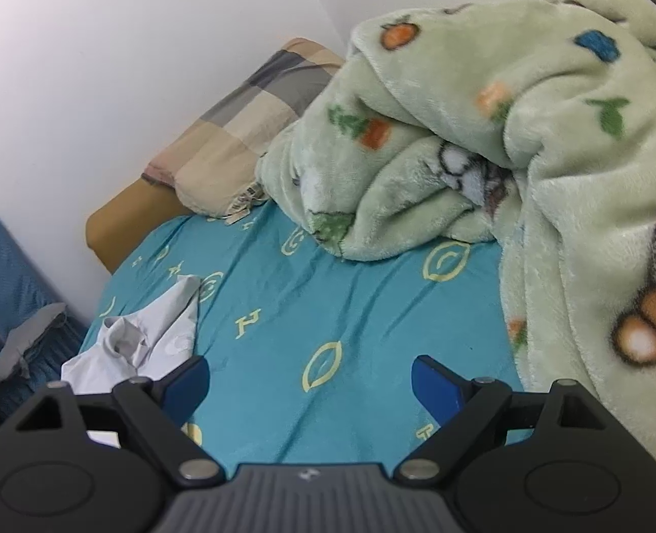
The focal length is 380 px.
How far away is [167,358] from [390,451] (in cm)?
37.7

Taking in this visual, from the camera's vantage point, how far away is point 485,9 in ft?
1.087

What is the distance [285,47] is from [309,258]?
0.823m

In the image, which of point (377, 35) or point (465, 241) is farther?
point (465, 241)

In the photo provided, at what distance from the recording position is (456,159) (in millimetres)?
389

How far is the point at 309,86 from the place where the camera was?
1019 millimetres

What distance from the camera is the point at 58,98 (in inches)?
38.29

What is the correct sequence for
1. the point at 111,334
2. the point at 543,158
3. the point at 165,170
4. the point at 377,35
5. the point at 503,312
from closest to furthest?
the point at 543,158
the point at 503,312
the point at 377,35
the point at 111,334
the point at 165,170

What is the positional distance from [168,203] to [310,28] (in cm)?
77.2

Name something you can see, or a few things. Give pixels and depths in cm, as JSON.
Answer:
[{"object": "green fleece blanket", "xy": [533, 135], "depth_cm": 25.2}, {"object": "checked pillow", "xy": [234, 130], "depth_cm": 99.4}]

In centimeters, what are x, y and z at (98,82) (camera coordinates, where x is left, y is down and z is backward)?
(77.7, -63.5, -100.1)

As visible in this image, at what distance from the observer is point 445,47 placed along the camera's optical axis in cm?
33.0

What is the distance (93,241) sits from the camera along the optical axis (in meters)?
1.109

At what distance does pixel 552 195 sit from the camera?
0.236m

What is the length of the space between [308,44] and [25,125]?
3.463ft

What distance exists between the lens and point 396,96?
386 millimetres

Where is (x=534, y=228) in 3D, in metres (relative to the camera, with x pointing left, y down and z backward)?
(-0.174, -0.033, -0.283)

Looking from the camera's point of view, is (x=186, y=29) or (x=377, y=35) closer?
(x=377, y=35)
